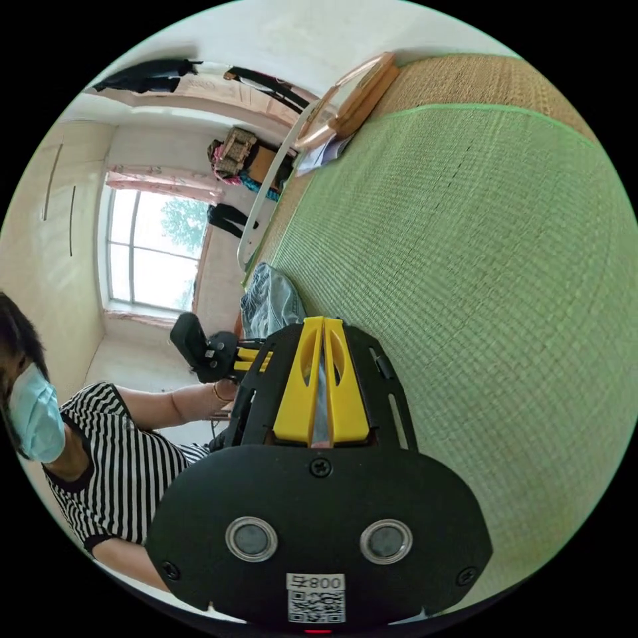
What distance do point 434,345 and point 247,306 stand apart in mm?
610

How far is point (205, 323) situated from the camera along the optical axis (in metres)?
3.708

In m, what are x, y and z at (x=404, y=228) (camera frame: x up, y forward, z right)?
(0.132, 0.226, 0.112)

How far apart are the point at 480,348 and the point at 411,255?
13.9cm

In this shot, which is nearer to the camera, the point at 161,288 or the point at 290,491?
the point at 290,491

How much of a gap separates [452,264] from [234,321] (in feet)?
14.543

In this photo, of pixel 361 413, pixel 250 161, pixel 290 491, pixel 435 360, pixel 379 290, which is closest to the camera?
pixel 290 491

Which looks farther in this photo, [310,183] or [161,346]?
[161,346]

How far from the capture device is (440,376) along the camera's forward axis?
0.549 ft

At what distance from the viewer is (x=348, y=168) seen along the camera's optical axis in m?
0.357

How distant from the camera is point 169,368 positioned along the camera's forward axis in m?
3.293

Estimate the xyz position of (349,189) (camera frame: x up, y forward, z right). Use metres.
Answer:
(0.292, 0.343, 0.056)

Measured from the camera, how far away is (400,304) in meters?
0.222

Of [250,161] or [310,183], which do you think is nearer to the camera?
[310,183]

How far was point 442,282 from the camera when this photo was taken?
17.8 centimetres

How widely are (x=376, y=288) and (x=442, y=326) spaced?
4.38 inches

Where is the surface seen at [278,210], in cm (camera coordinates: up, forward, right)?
(51.7, 75.2, -20.8)

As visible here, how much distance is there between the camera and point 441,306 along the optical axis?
178mm

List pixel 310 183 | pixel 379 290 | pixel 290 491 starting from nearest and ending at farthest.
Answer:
pixel 290 491 < pixel 379 290 < pixel 310 183

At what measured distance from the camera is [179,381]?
3273 millimetres

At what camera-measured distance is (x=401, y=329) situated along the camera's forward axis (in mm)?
217

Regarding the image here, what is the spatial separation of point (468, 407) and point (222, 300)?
4185 mm

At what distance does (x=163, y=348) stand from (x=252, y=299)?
4552 millimetres
